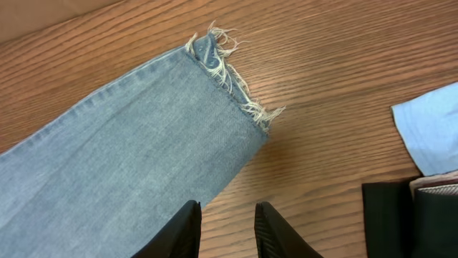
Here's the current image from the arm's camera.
Say whether the arm needs to shift left or right to align with the denim at (147, 147).

left

What would it take, sideways and vertically, for the arm to point at the frayed hem?

0.5 cm to the left, 2.2 cm up

fingertips to the denim at (147, 147), forward component along the gripper's axis only?

16.2 cm

How far away along the pointing direction is the frayed hem from the gripper fingertips?

18.2 cm

